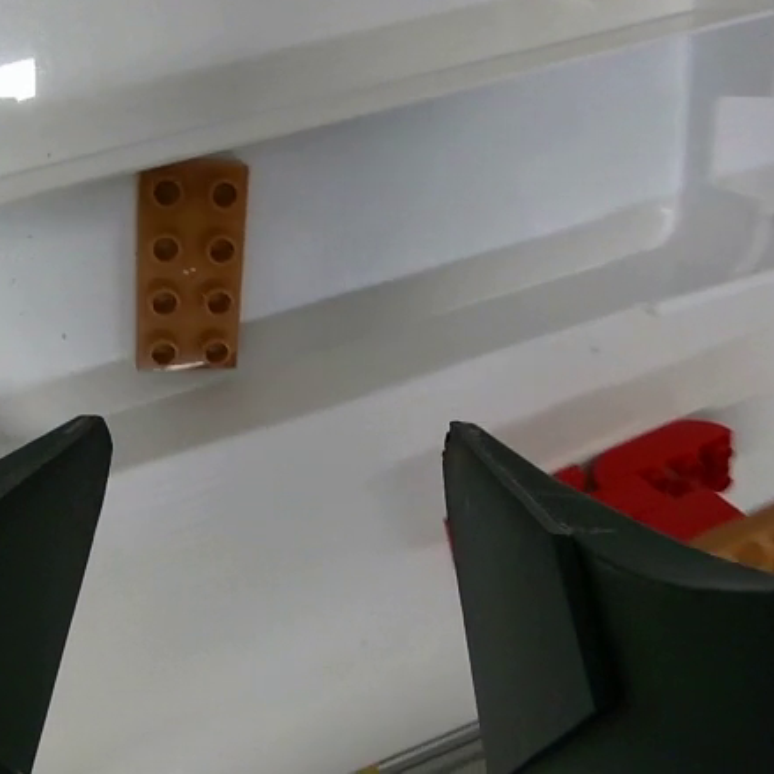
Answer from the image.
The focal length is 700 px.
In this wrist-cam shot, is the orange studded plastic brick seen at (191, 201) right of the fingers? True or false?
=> False
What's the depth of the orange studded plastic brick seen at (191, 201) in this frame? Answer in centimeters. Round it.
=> ~20cm
